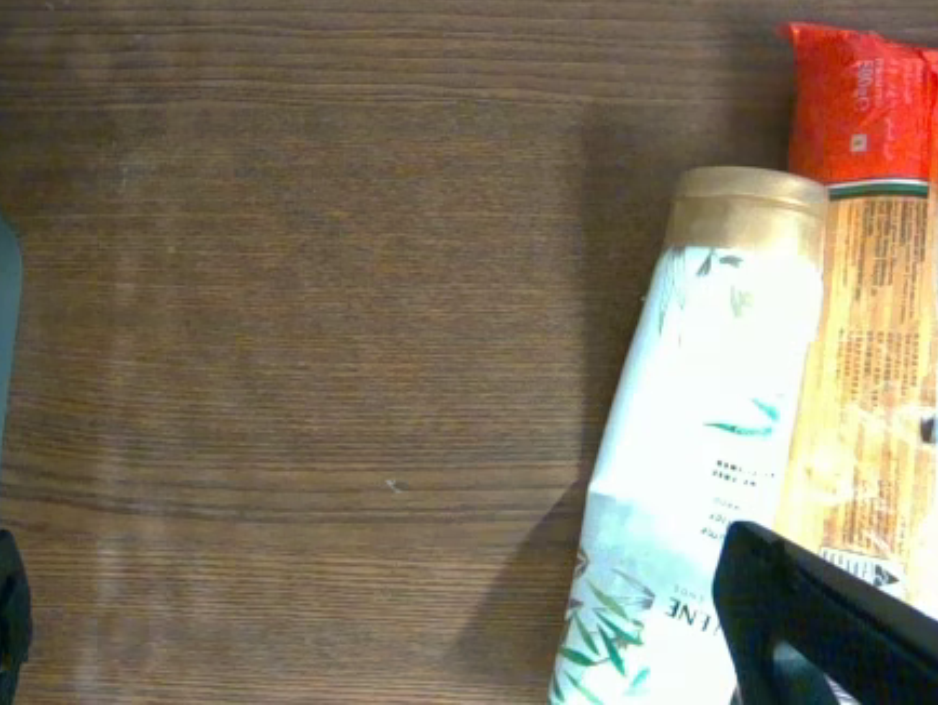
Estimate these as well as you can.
In the wrist view, the vertical jog that puts the tool tip in line with the orange-ended cracker pack is 3 centimeters up.
The side offset from the fingertips to the orange-ended cracker pack works out to 18 centimeters right.
Looking down the gripper's axis, the fingertips are behind the orange-ended cracker pack by 16 centimeters.
